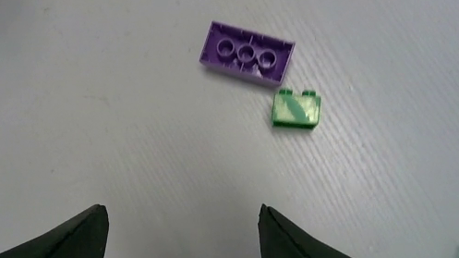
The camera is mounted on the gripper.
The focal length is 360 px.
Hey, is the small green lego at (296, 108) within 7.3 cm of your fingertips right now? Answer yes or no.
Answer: No.
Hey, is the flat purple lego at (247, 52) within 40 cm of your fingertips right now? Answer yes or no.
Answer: Yes.
